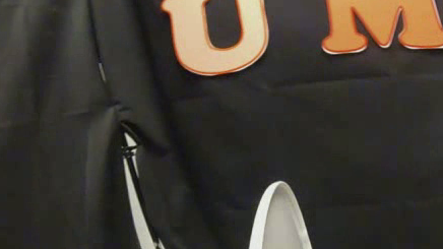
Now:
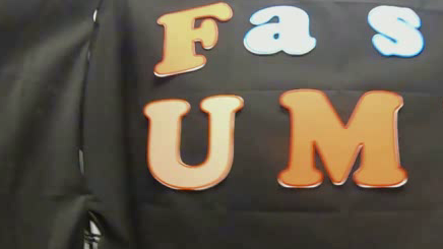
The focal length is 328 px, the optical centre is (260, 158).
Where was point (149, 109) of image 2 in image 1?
[167, 3]
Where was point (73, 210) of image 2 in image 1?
[105, 125]
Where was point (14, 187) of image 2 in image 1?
[37, 112]
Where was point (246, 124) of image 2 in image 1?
[275, 1]
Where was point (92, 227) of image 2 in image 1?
[128, 139]
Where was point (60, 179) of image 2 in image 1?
[83, 97]
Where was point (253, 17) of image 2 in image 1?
out of view
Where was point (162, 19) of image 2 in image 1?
out of view
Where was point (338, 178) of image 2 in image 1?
[384, 41]
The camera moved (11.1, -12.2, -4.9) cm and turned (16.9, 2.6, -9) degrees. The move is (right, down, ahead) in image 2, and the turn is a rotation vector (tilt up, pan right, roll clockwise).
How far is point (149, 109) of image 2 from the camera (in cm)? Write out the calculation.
In image 1: (167, 3)
Lens distortion: too large to triangulate
Estimated depth ≈ 106.5 cm
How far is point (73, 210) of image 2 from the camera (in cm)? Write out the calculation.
In image 1: (105, 125)
Lens distortion: too large to triangulate
Estimated depth ≈ 96.9 cm
